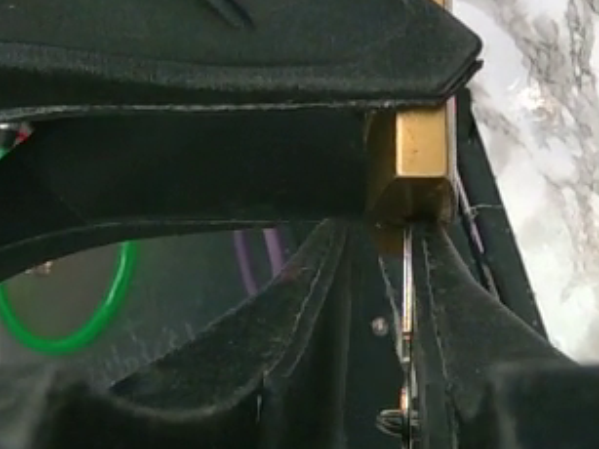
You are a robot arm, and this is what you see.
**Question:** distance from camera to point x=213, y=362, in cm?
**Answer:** 8.5 centimeters

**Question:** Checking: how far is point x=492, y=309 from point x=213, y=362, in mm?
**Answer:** 34 millimeters

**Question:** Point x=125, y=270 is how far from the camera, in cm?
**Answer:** 65.5 centimeters

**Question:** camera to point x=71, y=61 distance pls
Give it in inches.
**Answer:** 4.4 inches

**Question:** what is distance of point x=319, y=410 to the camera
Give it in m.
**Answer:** 0.100 meters

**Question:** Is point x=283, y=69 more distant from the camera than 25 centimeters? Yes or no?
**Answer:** no

